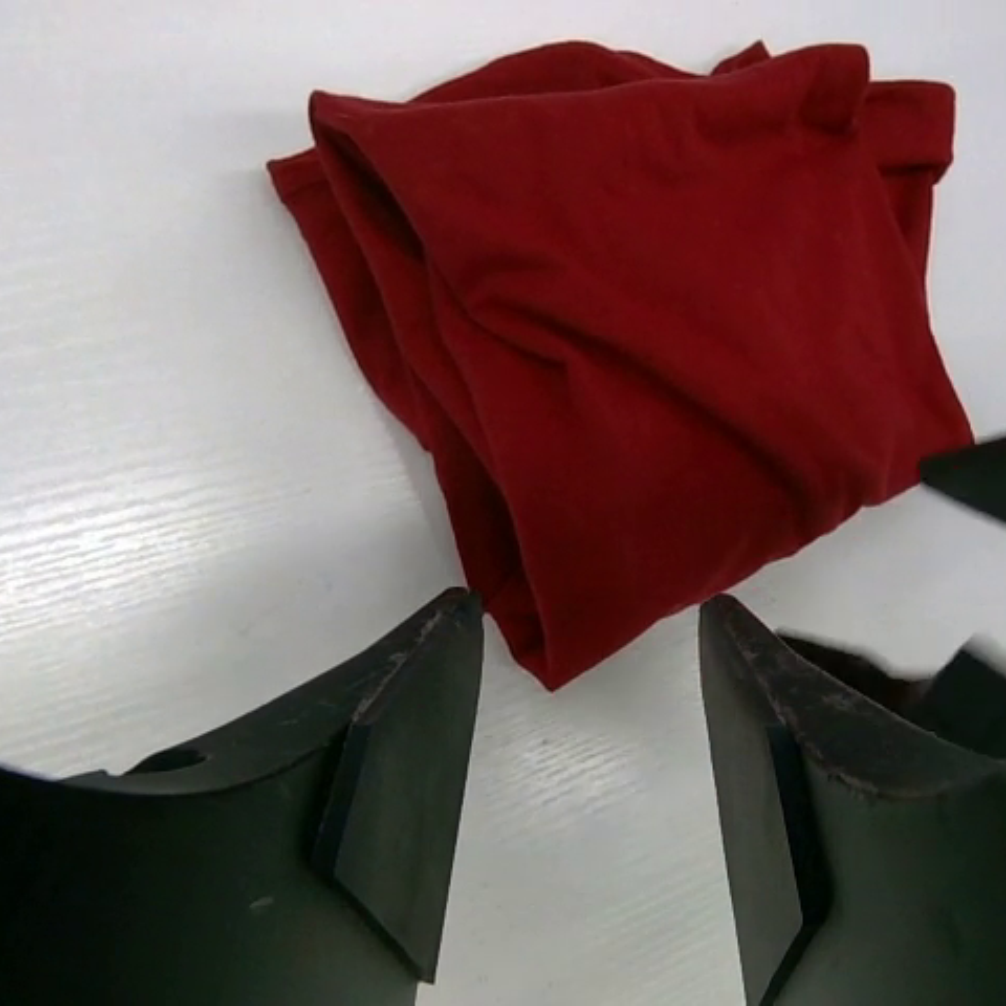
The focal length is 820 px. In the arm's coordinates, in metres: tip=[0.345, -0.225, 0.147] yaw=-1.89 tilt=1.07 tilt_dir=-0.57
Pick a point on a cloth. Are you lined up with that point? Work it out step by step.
Cloth: pixel (625, 281)
Spot straight below the gripper: (440, 610)
Error right in the picture ≈ 0.040 m
Error up in the picture ≈ 0.096 m
Picture right, in the arm's axes = (cos(yaw), sin(yaw)) = (cos(-1.89), sin(-1.89)) = (-0.314, -0.949)
Picture up, in the arm's axes = (-sin(yaw), cos(yaw)) = (0.949, -0.314)
Move = error right × picture right + error up × picture up = 0.040 × (-0.314, -0.949) + 0.096 × (0.949, -0.314) = (0.079, -0.068) m
New position = tip + move = (0.345, -0.225) + (0.079, -0.068) = (0.424, -0.293) m
Distance to move = √(0.079² + (-0.068)²) = 0.104 m
Lined up (within 0.02 m)? 0.104 ≥ 0.02, so no
